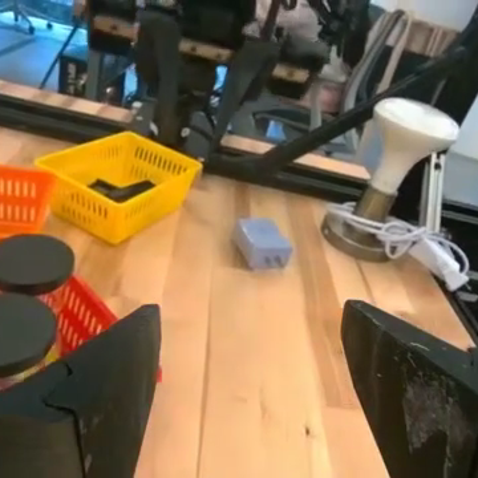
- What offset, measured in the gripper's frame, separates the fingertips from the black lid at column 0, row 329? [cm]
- It needs 10.7 cm left, 4.6 cm down and 6.9 cm forward.
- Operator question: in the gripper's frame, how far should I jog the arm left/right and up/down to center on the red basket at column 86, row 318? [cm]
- In the gripper's own frame, pointing the fingers straight at the red basket at column 86, row 318 calls for a shift of 9.9 cm left and 9.1 cm down.
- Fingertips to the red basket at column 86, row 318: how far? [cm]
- I estimate 20.7 cm.
